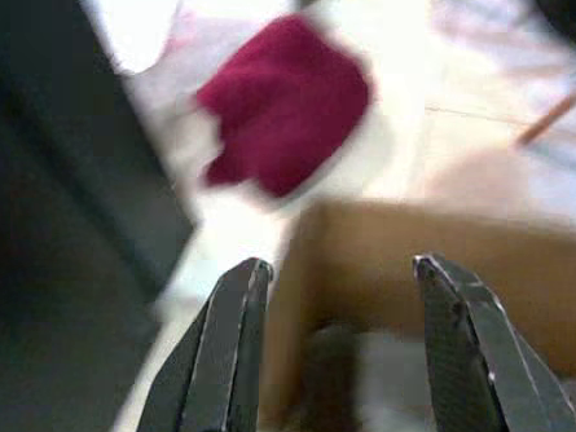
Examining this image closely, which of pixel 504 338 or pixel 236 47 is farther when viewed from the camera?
pixel 236 47

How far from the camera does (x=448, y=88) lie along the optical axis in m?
1.084

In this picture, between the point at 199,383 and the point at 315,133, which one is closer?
the point at 199,383

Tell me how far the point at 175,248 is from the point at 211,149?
24.5 centimetres

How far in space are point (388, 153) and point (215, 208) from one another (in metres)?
0.342

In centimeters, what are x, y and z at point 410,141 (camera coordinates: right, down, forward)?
(23.7, -14.3, 101.2)

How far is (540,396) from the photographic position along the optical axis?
0.231 feet

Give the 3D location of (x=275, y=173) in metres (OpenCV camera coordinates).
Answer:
(-0.021, -0.074, 0.937)

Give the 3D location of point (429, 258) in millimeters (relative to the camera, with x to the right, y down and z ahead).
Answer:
(28, 8, 104)

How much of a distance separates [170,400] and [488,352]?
0.046 m

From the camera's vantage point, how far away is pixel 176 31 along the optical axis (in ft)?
3.079

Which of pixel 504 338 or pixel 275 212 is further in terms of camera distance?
pixel 275 212

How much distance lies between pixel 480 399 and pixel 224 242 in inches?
33.35

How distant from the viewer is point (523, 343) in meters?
0.079

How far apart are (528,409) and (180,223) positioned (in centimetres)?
80.9

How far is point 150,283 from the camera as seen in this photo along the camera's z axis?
802mm

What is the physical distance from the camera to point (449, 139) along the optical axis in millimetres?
997

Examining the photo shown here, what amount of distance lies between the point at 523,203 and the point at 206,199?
21.90 inches

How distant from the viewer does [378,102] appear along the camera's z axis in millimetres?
1091

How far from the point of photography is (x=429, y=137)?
1.009m

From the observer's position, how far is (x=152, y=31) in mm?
930
